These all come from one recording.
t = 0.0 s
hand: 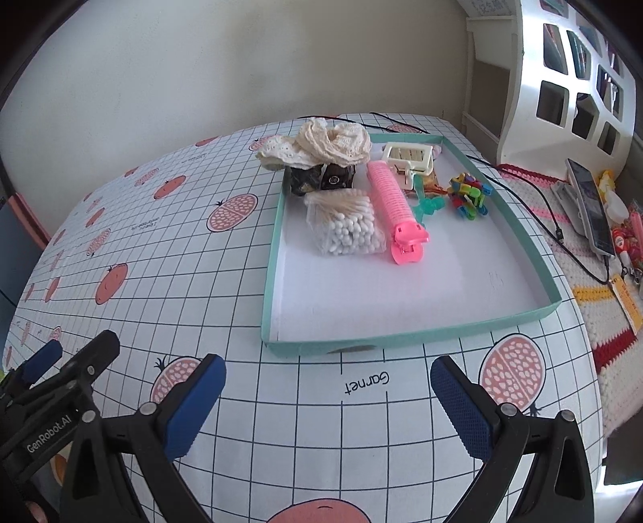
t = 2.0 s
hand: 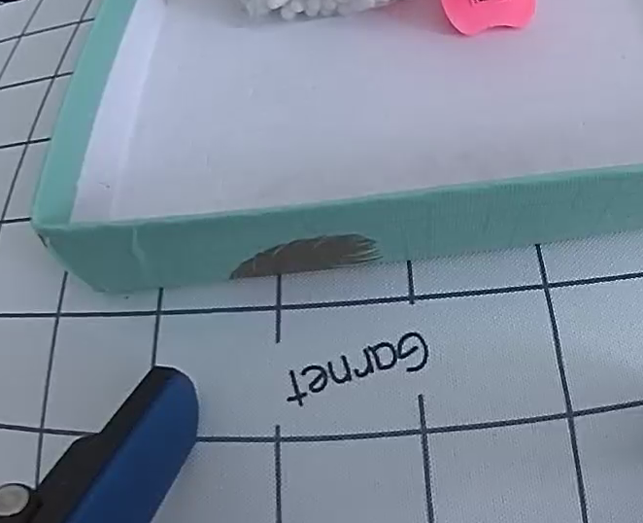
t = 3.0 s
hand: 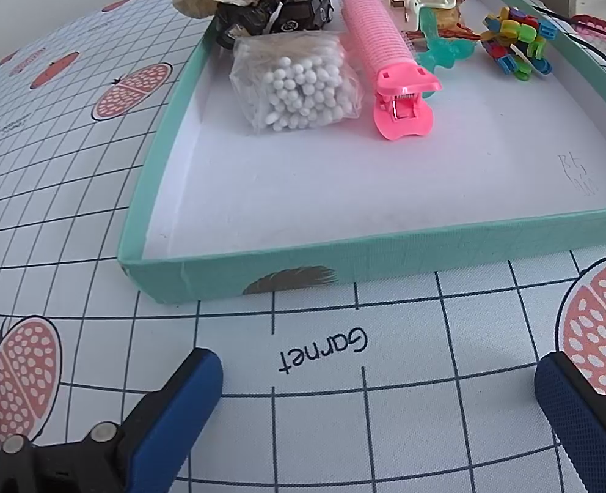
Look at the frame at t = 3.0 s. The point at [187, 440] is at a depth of 89 millimetres.
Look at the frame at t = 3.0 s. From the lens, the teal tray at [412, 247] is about 111 millimetres away.
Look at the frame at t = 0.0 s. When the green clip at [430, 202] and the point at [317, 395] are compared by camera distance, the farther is the green clip at [430, 202].
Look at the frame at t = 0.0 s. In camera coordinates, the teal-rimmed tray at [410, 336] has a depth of 141 millimetres.
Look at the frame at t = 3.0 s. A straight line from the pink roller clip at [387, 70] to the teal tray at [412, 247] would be 88 millimetres long.
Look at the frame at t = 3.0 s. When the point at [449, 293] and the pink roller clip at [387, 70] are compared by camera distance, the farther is the pink roller clip at [387, 70].
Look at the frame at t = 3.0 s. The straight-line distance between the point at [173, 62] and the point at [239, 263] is 229 millimetres.
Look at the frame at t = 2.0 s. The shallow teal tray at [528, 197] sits 107 millimetres from the camera.
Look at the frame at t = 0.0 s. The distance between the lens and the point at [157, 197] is 353 millimetres.
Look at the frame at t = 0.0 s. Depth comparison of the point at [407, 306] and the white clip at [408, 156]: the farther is the white clip at [408, 156].
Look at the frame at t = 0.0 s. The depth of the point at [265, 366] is 167 millimetres.
